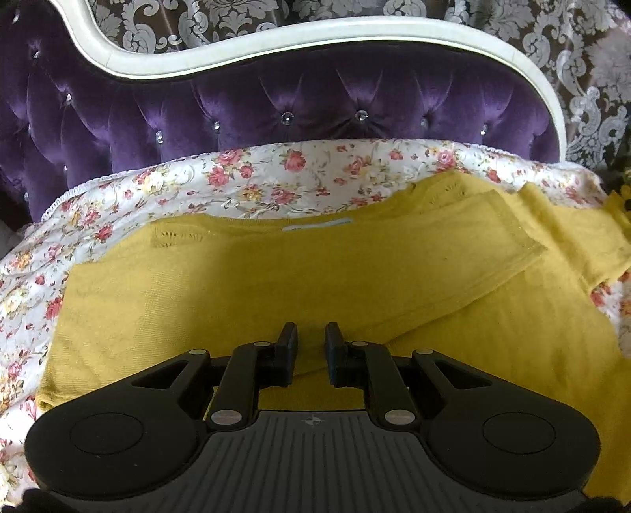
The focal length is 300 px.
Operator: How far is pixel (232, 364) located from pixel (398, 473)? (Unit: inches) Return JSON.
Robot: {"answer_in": 2.3}
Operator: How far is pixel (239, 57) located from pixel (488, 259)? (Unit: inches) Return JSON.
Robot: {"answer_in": 14.6}
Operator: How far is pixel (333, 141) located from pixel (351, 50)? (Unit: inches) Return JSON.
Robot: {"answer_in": 5.2}
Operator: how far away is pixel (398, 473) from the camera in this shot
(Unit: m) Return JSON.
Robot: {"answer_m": 0.043}
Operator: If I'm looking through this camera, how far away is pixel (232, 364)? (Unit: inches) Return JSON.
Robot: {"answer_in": 3.3}
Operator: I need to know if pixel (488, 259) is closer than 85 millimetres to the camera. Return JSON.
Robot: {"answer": false}
